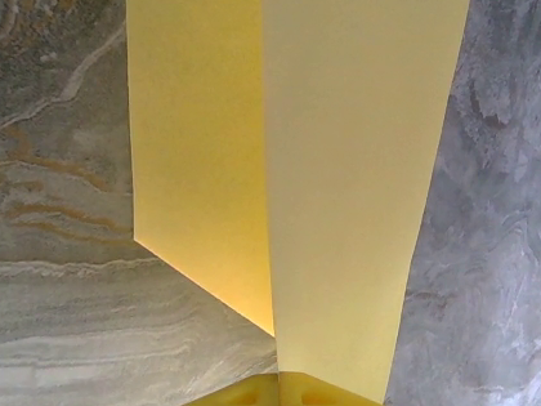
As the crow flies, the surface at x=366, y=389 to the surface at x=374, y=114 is 0.100 meters.
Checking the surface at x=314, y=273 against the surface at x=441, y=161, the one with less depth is the surface at x=314, y=273.
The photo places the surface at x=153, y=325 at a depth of 0.116 meters.
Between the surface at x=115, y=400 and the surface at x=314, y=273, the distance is 0.057 meters.
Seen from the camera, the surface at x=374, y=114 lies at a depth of 0.128 meters.
